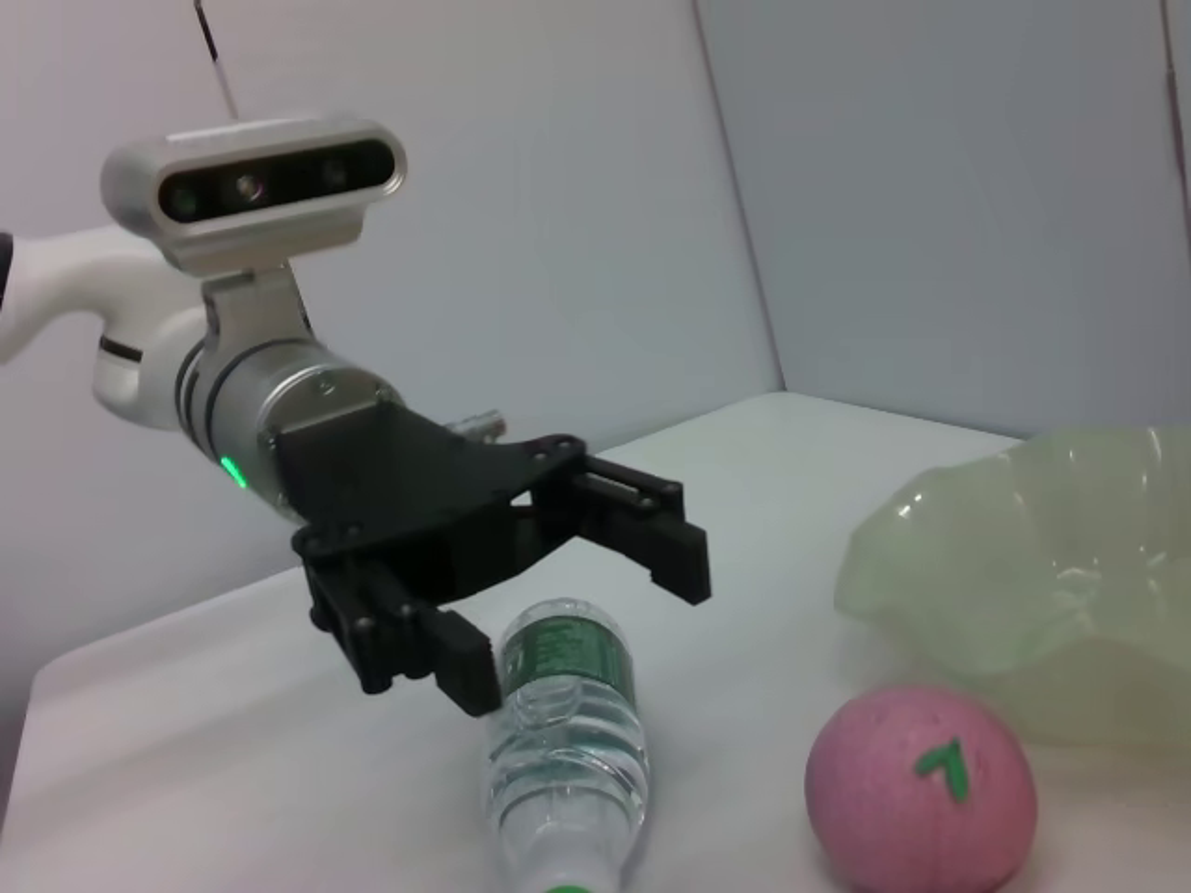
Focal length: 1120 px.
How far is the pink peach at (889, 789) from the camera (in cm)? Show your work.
Actual span ≈ 6.6 cm
Endpoints: (806, 789), (1033, 789)
Span in pixels = 1033 − 806 = 227 px
Depth = focal length × actual span ÷ span in pixels = 1120 × 6.6 ÷ 227 = 32.6 cm
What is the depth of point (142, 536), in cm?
82.0
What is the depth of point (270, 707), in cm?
59.7
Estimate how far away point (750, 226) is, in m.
0.90
